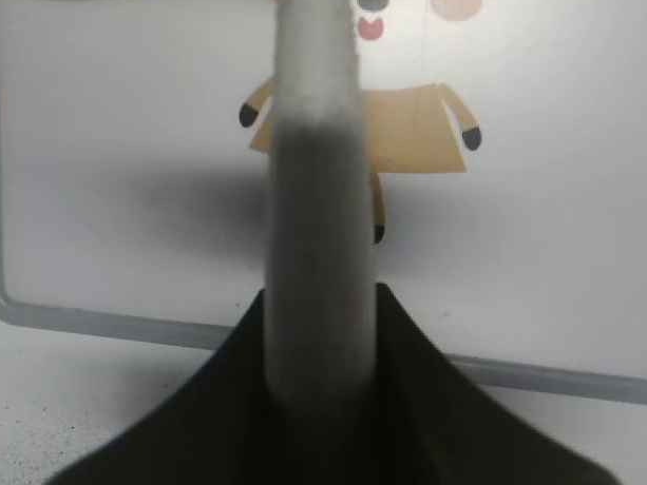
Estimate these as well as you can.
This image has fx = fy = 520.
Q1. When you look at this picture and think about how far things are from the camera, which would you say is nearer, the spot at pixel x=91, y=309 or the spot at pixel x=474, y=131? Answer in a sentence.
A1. Comparing the spot at pixel x=91, y=309 with the spot at pixel x=474, y=131, the nearer to the camera is the spot at pixel x=474, y=131.

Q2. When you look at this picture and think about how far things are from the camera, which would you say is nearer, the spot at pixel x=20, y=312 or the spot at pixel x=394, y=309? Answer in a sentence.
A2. Comparing the spot at pixel x=20, y=312 with the spot at pixel x=394, y=309, the nearer to the camera is the spot at pixel x=394, y=309.

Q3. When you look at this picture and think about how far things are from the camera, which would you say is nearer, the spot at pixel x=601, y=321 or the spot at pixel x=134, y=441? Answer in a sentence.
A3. Comparing the spot at pixel x=601, y=321 with the spot at pixel x=134, y=441, the nearer to the camera is the spot at pixel x=134, y=441.

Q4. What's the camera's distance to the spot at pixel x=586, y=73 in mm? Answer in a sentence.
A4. The spot at pixel x=586, y=73 is at a depth of 127 millimetres.

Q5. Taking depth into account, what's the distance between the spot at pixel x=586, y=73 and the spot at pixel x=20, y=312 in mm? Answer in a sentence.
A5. The segment joining the spot at pixel x=586, y=73 and the spot at pixel x=20, y=312 has a length of 176 millimetres.

